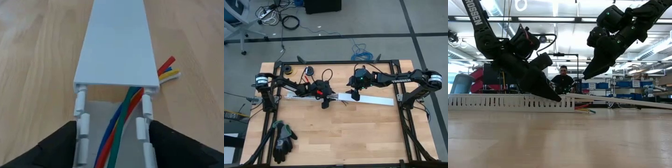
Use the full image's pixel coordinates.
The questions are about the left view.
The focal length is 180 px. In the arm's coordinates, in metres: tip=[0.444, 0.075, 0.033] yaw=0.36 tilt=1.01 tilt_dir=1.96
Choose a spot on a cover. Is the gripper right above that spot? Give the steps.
Cover: at (116, 39)
Going straight down, the gripper lands at: (114, 137)
Offset right in the picture: about 0.004 m
Offset up in the picture: about 0.062 m
Picture right, in the arm's axes = (cos(yaw), sin(yaw)) = (cos(0.36), sin(0.36)) = (0.936, 0.352)
Picture up, in the arm's axes = (-sin(yaw), cos(yaw)) = (-0.352, 0.936)
Move = offset right * picture right + offset up * picture up = 0.004 * (0.936, 0.352) + 0.062 * (-0.352, 0.936) = (-0.018, 0.059) m
Target = tip + move = (0.444, 0.075) + (-0.018, 0.059) = (0.426, 0.134) m
Distance to move = sqrt((-0.018)^2 + 0.059^2) = 0.062 m
Lined up (within 0.02 m)? 0.062 >= 0.02, so no
